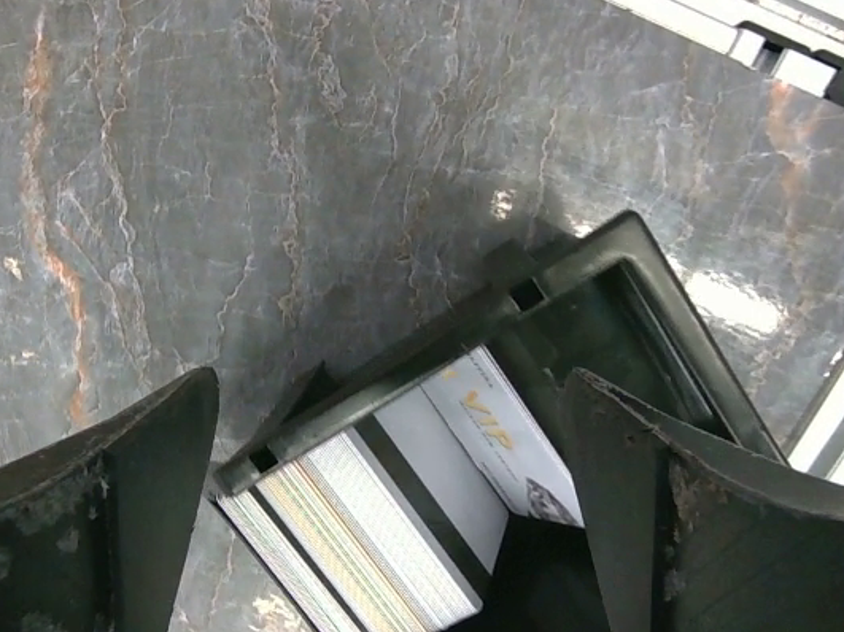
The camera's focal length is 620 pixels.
Query: the whitish credit card at x=480, y=404 less than 2 in from the end effector fingertips
Write 1 for yes and 0 for no.
Result: 0
